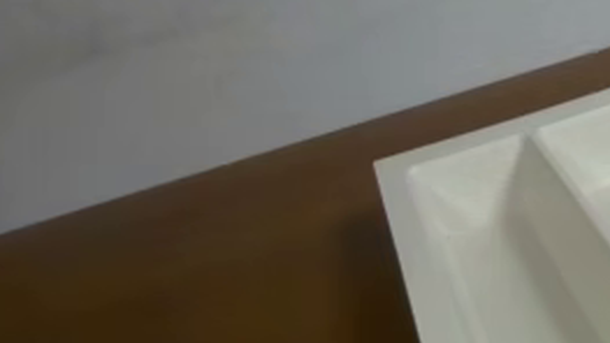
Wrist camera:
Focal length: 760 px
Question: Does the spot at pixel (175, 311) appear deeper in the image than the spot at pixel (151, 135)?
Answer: No

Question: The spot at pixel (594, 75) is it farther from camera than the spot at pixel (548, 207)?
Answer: Yes

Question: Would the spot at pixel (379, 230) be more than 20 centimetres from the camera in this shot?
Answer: Yes

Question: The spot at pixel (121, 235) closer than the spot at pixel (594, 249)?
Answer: No

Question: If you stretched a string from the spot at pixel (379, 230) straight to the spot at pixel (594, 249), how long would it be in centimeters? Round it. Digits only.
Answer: 17

